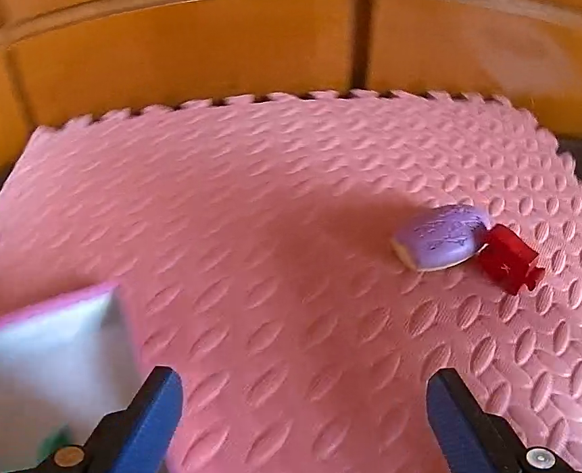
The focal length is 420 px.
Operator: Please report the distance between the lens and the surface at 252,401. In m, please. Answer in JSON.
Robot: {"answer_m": 0.204}
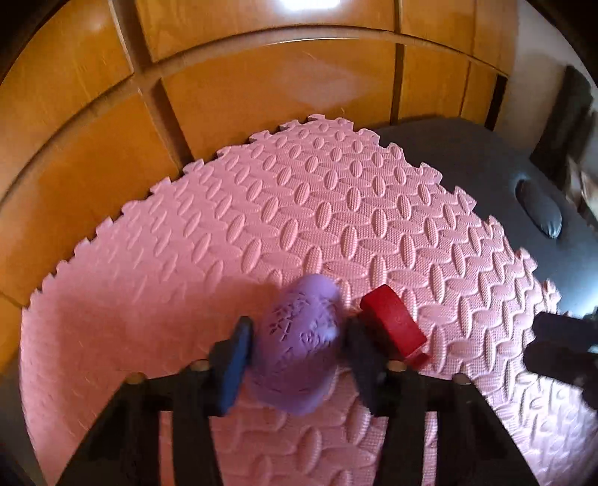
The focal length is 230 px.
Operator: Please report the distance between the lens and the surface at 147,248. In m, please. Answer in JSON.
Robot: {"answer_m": 0.174}
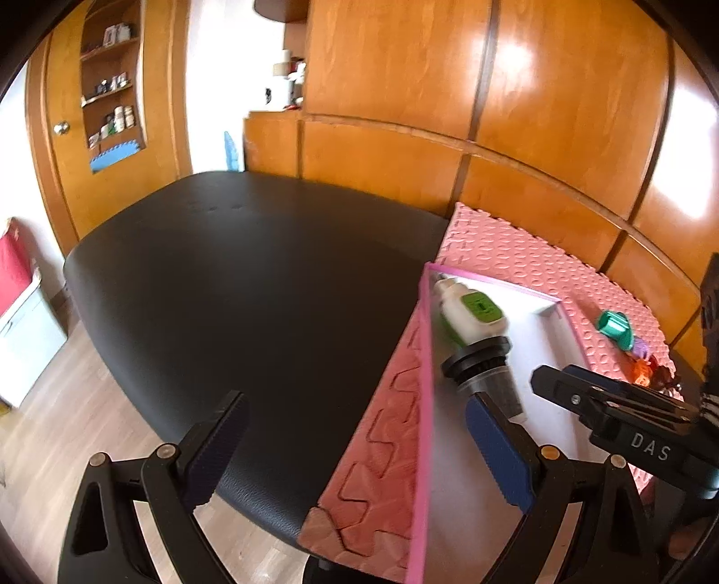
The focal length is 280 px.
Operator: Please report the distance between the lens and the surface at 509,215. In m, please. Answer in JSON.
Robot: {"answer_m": 0.481}
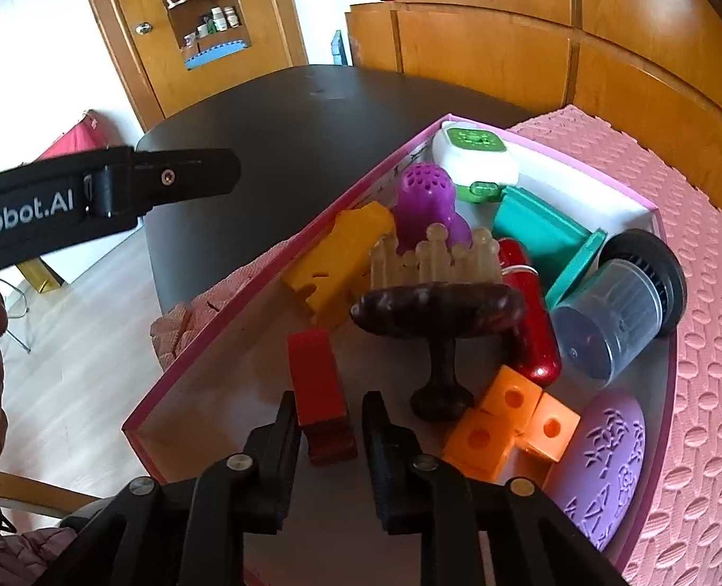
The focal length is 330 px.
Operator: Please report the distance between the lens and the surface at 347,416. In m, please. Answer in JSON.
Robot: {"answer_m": 0.094}
